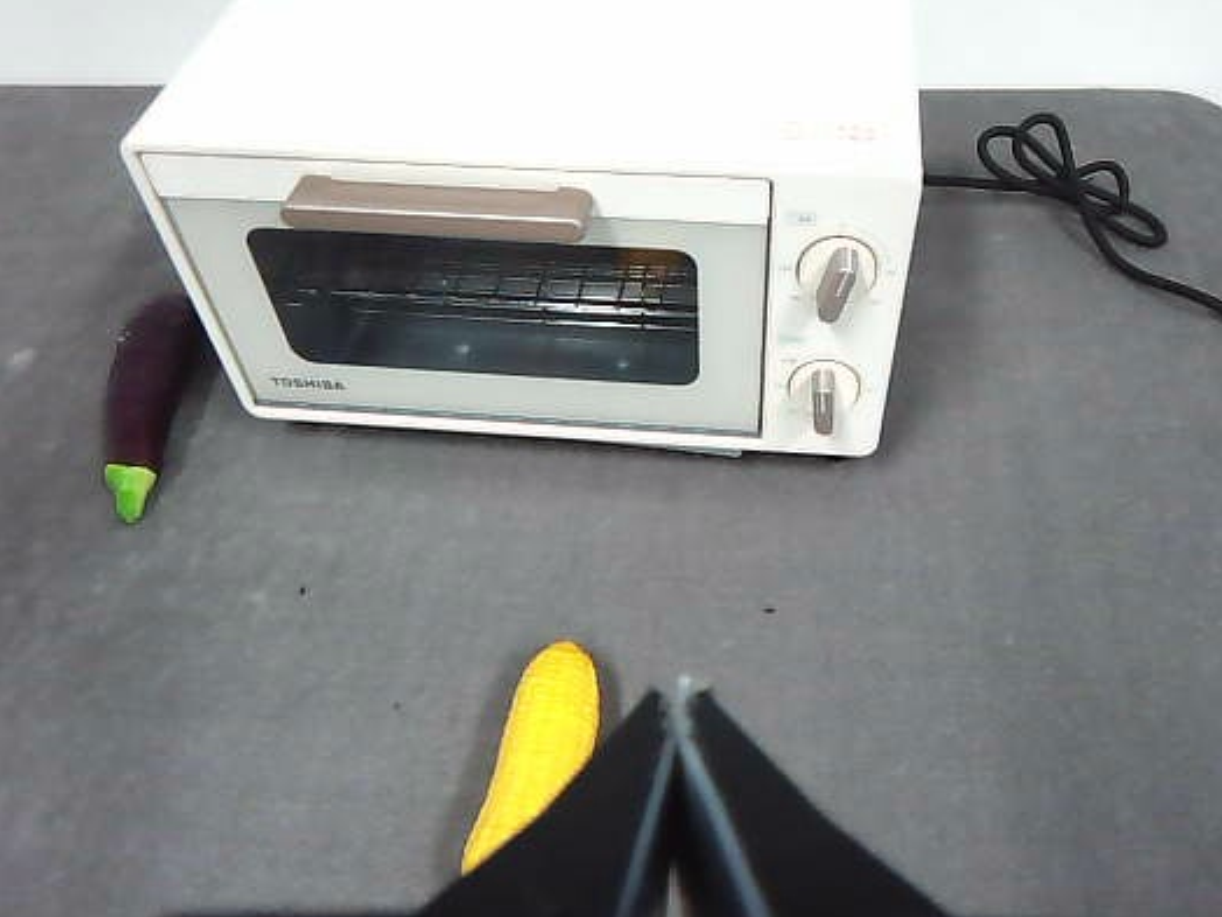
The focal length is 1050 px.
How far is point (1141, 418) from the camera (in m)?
0.639
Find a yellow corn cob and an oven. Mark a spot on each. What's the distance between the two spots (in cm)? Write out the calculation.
Yellow corn cob: pixel (535, 752), depth ≈ 45.0 cm
Oven: pixel (502, 166), depth ≈ 46.2 cm
Gap across the image ≈ 25.5 cm
Depth gap = 46.2 - 45.0 = 1.2 cm
Straight-line distance = √(gap across the image² + depth gap²) = √(25.5² + 1.2²) = 25.5 cm
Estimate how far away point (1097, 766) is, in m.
0.492
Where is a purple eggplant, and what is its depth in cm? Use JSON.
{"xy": [143, 400], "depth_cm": 61.0}
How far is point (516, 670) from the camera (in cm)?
52.7
